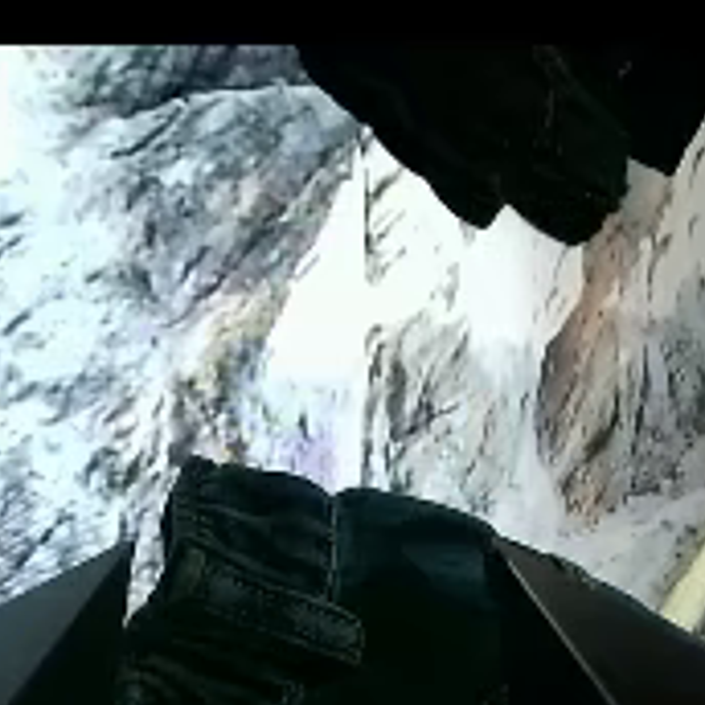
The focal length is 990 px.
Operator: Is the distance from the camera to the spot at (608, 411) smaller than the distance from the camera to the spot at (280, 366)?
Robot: no
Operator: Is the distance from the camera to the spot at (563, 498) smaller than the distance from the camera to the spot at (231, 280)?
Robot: no
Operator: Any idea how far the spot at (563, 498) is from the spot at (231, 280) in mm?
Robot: Approximately 145 millimeters.
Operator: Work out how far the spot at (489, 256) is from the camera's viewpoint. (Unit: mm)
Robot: Roughly 332 millimeters from the viewpoint.
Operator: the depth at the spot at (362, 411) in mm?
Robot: 304 millimeters.
